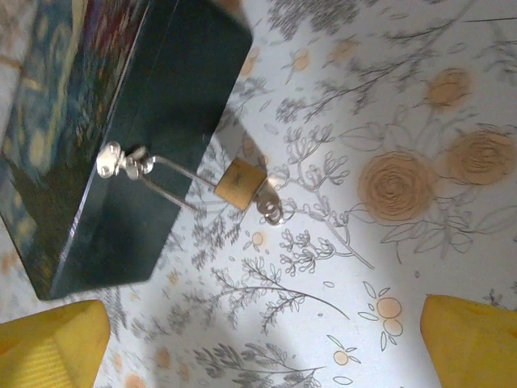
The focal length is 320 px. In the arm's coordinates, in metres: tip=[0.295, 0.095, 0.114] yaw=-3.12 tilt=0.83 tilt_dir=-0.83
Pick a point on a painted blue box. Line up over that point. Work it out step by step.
Painted blue box: pixel (122, 97)
Going straight down, the gripper lands at: (371, 278)
Offset right in the image ~ -0.112 m
Offset up in the image ~ 0.107 m
Image right, in the arm's axes = (cos(yaw), sin(yaw)) = (cos(-3.12), sin(-3.12)) = (-1.000, -0.022)
Image up, in the arm's axes = (-sin(yaw), cos(yaw)) = (0.022, -1.000)
Move = offset right * image right + offset up * image up = -0.112 * (-1.000, -0.022) + 0.107 * (0.022, -1.000) = (0.114, -0.105) m
Target = tip + move = (0.295, 0.095) + (0.114, -0.105) = (0.409, -0.010) m
Distance to move = sqrt(0.114**2 + (-0.105)**2) = 0.155 m
Lined up already (within 0.02 m)? 0.155 >= 0.02, so no
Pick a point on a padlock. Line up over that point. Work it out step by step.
Padlock: pixel (240, 183)
Going straight down, the gripper lands at: (371, 278)
Offset right in the image ~ -0.076 m
Offset up in the image ~ 0.061 m
Image right, in the arm's axes = (cos(yaw), sin(yaw)) = (cos(-3.12), sin(-3.12)) = (-1.000, -0.022)
Image up, in the arm's axes = (-sin(yaw), cos(yaw)) = (0.022, -1.000)
Move = offset right * image right + offset up * image up = -0.076 * (-1.000, -0.022) + 0.061 * (0.022, -1.000) = (0.077, -0.059) m
Target = tip + move = (0.295, 0.095) + (0.077, -0.059) = (0.372, 0.036) m
Distance to move = sqrt(0.077**2 + (-0.059)**2) = 0.097 m
Lined up already (within 0.02 m)? 0.097 >= 0.02, so no
